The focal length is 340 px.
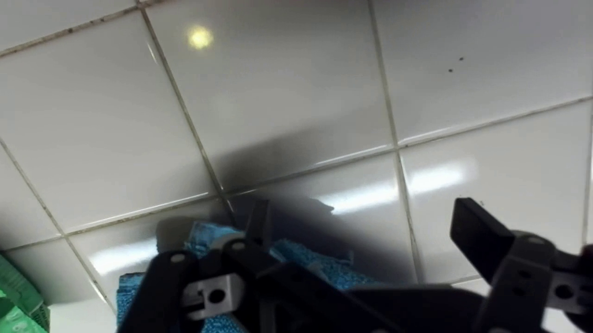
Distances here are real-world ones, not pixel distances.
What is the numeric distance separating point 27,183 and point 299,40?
189 millimetres

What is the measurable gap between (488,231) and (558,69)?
11.4cm

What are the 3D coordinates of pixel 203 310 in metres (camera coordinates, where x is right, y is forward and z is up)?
(-0.032, 0.113, -0.047)

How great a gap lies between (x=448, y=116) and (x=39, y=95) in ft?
0.75

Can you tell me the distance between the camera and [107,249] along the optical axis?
233mm

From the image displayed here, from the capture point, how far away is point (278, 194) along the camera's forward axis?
21.5cm

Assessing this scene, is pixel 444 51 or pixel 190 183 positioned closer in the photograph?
pixel 444 51

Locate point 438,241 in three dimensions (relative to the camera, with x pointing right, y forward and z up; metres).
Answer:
(0.095, 0.230, -0.049)

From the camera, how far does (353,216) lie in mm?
221

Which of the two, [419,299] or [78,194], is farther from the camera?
[78,194]

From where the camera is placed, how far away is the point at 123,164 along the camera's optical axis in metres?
0.21

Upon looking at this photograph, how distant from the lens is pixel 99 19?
0.568 ft

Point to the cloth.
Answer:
[315,263]

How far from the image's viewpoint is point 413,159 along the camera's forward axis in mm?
204

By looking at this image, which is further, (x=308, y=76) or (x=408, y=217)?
(x=408, y=217)

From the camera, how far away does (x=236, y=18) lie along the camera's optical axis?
17.3cm

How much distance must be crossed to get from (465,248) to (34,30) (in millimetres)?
236

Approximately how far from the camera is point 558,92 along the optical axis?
186mm
